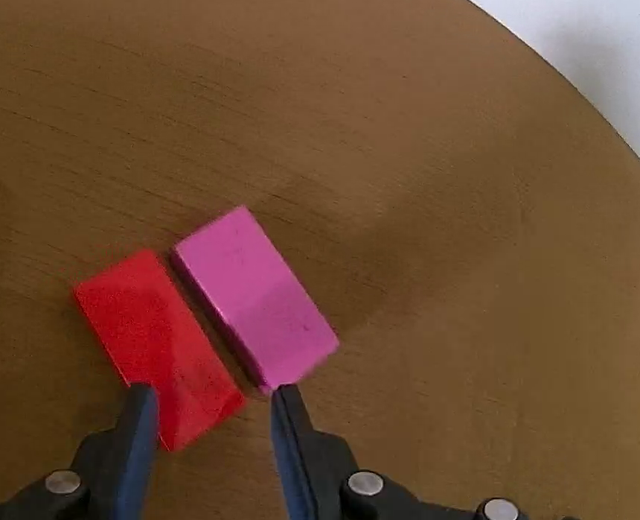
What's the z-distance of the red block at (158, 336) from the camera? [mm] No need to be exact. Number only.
121
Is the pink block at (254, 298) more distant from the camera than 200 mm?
No
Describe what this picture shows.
A red block and a pink block lie side by side on a brown wooden surface with a curved edge, with two dark gripper fingers reaching in from the bottom.
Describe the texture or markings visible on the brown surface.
It has a wood grain with fine dark streaks.
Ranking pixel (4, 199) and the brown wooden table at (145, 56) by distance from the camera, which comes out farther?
brown wooden table at (145, 56)
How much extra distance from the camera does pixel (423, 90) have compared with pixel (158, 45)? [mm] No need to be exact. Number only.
52
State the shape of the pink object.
It is a rectangular block.
